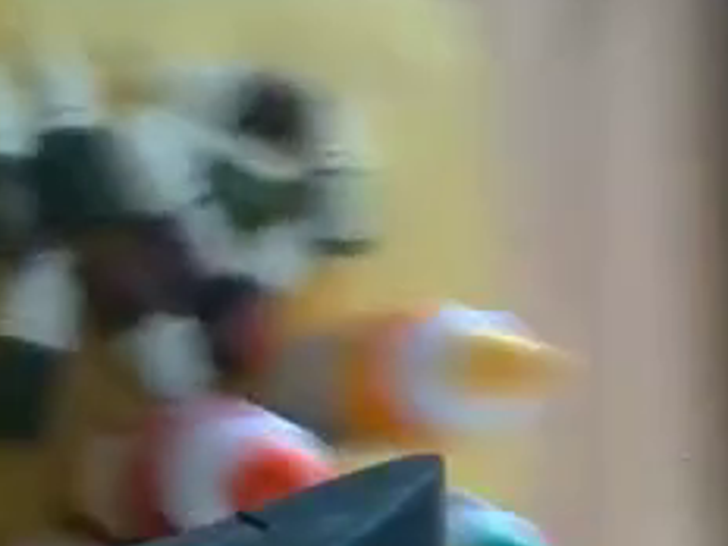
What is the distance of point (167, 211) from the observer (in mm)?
273

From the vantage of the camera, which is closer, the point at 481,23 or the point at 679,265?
the point at 481,23

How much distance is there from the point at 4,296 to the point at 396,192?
0.114 meters

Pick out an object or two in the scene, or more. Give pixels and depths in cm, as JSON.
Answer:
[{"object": "tray", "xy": [7, 230], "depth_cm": 25.8}]

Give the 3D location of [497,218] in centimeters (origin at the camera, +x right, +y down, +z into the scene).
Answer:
(4.6, -1.8, 34.0)

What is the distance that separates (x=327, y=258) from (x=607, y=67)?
14.6 cm

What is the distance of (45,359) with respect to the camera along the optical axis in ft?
0.845

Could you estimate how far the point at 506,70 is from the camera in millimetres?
353

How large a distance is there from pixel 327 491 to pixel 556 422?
0.257m

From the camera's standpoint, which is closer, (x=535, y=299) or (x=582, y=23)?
(x=535, y=299)

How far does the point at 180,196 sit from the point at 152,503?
0.321ft

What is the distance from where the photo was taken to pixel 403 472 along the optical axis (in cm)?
10.2

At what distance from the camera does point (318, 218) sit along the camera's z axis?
29.4 cm

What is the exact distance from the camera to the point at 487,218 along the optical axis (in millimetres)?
339

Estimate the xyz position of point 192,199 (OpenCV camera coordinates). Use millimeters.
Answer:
(-44, -19, 277)

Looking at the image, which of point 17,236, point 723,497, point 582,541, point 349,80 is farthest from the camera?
point 723,497

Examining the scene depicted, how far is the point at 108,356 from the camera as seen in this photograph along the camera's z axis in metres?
0.264

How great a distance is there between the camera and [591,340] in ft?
1.156
